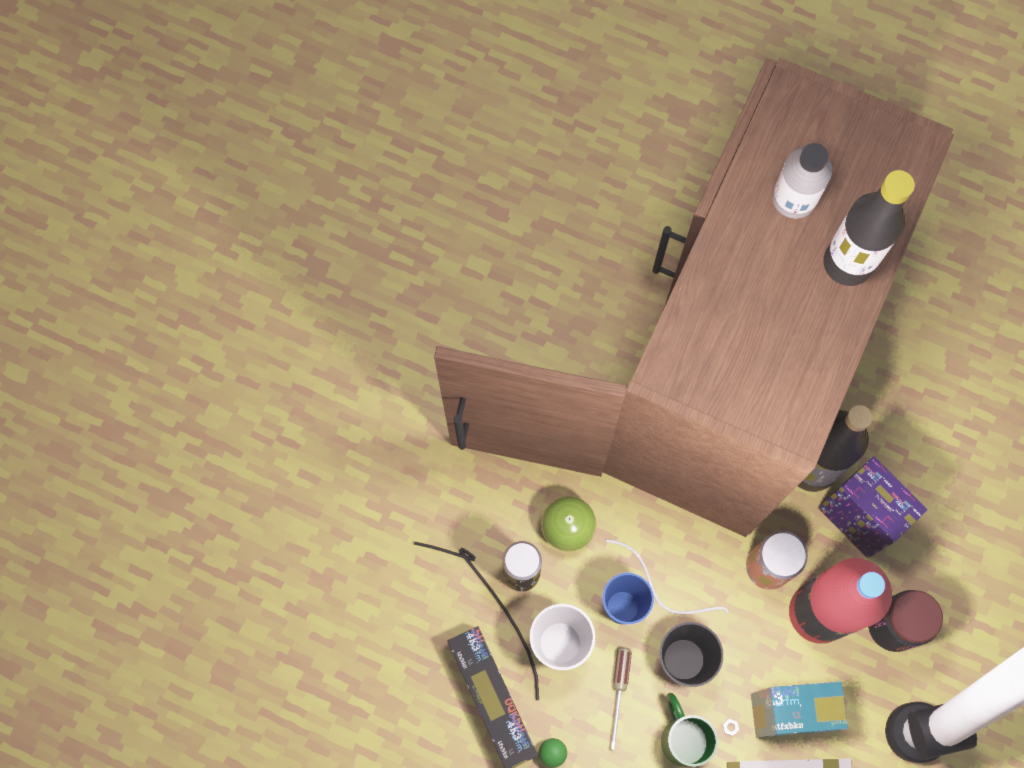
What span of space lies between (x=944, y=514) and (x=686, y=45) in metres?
0.829

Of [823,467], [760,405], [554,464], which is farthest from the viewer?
[554,464]

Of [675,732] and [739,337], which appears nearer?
[739,337]

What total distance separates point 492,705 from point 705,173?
869 millimetres

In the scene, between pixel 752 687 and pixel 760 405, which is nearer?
pixel 760 405

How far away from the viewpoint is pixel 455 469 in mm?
2095

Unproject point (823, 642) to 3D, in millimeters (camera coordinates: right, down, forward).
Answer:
(436, 362, 2009)

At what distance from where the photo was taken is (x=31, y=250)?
7.170 ft

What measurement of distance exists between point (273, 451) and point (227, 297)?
251 mm

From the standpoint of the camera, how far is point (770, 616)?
6.688ft

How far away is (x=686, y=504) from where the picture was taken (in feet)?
6.701

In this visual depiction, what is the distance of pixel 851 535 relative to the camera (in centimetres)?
204.1

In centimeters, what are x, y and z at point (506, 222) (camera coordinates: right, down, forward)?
(-0.8, -24.7, 219.6)

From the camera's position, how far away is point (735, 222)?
170.0cm

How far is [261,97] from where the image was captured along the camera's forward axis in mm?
2252

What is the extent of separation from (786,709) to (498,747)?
0.394 m

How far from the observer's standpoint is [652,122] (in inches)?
88.16
